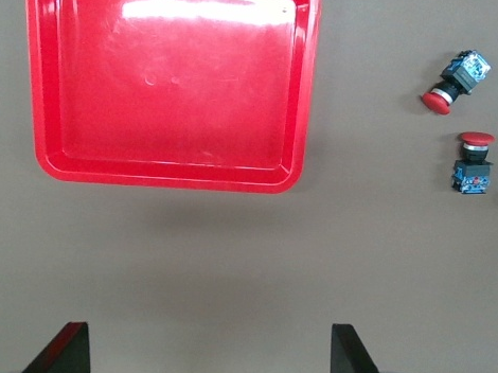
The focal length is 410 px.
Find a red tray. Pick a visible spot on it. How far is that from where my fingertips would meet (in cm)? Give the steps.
Where the fingertips would meet: pixel (211, 332), depth ~ 16.4 cm
Red tray: pixel (174, 66), depth ~ 50.7 cm
Ahead = object depth - fingertip depth = 50.7 - 16.4 = 34.3 cm
Right of the fingertips ~ -6.8 cm
Down from the fingertips ~ -19.9 cm
Distance = sqrt(ahead**2 + right**2 + down**2) = sqrt(34.3**2 + (-6.8)**2 + (-19.9)**2) = 40.2 cm
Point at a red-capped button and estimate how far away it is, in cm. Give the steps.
Position in the image: (432, 101)
Edges: (426, 93), (447, 113)
Size in pixels = sqrt((447 - 426)**2 + (113 - 93)**2) = 29 px
Real size ~ 3.7 cm
Depth = focal length * real size / size in pixels = 410 * 3.7 / 29 = 52.3 cm
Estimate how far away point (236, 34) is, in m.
0.500
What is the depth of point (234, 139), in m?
0.535
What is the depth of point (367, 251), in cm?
58.7
